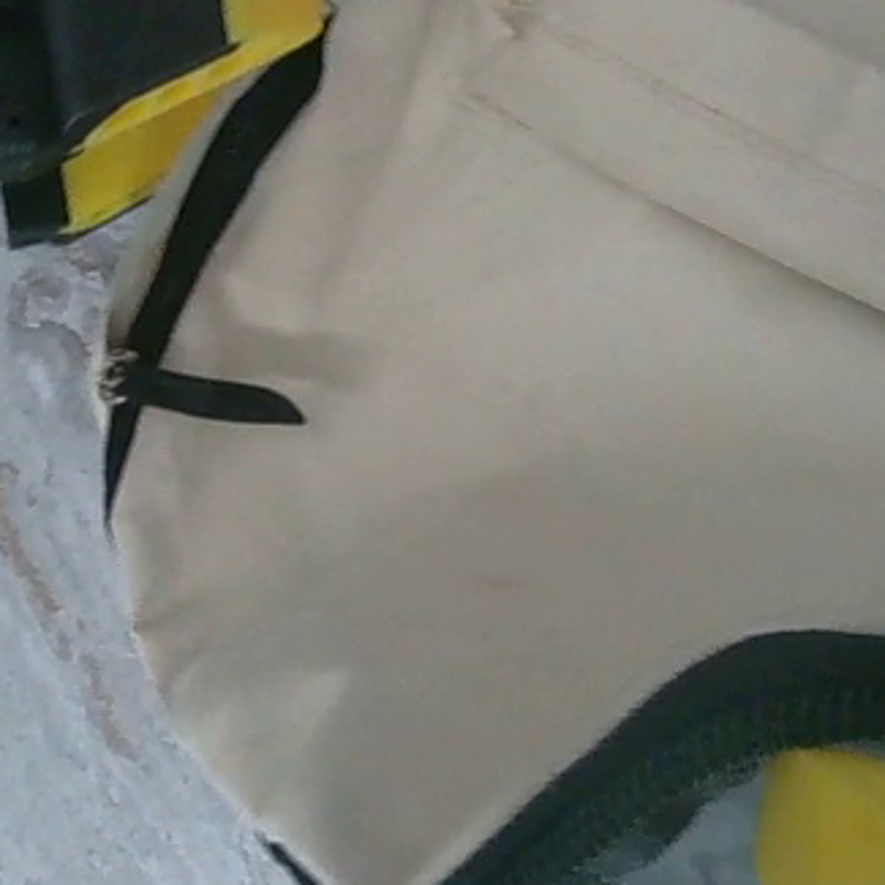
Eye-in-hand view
[request] To move the bag near (644,382) farther from the middle of the picture, which way would it have to go, right or left?
[reply] Right
[request] Relative to the bag near (644,382), is steering to the left a move away from or toward it?
[reply] Away from
